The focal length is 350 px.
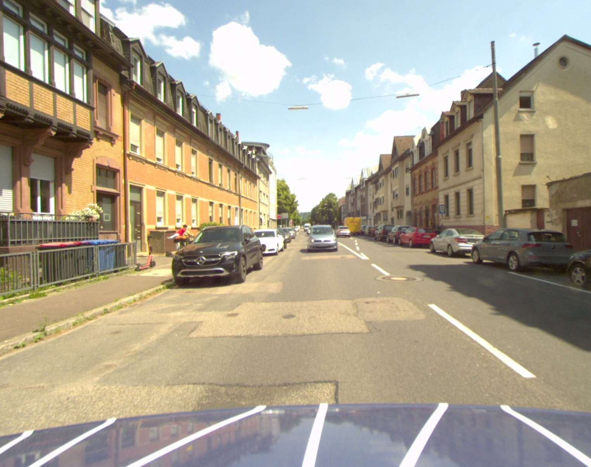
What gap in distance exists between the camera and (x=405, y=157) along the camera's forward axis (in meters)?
42.5

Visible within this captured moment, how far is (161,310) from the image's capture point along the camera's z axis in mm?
7741

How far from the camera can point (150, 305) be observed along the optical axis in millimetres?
8441

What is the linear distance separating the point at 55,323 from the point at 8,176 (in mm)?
6456

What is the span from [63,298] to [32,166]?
17.5ft

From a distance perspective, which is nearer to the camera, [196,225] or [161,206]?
[161,206]

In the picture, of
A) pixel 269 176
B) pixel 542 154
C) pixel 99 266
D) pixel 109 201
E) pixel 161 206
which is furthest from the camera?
pixel 269 176

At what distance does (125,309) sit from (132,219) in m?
10.4

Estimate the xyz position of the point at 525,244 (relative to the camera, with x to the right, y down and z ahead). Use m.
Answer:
(7.24, 0.33, 10.49)

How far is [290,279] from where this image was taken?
11.2m

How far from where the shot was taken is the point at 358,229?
52.7m

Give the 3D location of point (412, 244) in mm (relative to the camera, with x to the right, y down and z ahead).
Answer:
(7881, 768, 23036)

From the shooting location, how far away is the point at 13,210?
1080cm

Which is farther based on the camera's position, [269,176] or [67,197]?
[269,176]

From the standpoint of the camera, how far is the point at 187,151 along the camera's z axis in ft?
74.8

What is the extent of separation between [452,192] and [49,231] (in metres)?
25.5

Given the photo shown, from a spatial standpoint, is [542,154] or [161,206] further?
[542,154]

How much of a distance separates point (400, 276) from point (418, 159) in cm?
2941

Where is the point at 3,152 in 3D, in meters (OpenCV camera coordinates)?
(-8.09, -2.27, 10.60)

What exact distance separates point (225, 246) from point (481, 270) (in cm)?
884

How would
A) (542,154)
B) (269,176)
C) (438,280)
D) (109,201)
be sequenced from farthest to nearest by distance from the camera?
1. (269,176)
2. (542,154)
3. (109,201)
4. (438,280)

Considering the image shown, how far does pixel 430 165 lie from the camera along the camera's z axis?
106ft

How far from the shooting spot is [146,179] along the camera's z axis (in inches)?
704
